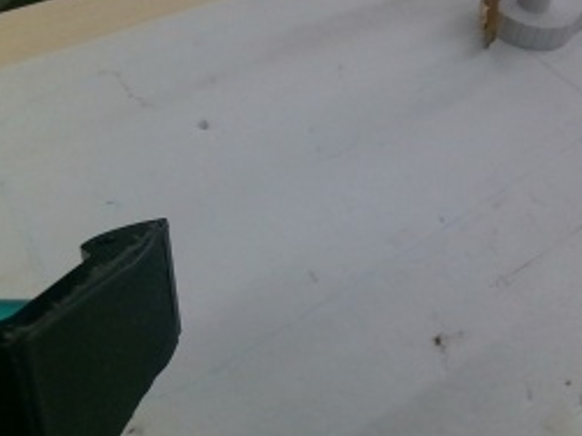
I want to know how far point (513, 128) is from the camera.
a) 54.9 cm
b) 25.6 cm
b

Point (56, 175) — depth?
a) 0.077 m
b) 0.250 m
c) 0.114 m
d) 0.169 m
b

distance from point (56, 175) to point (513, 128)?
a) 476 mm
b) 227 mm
b

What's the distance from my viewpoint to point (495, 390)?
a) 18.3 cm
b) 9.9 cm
a

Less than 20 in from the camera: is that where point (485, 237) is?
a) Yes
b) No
a

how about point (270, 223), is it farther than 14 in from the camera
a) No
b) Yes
a

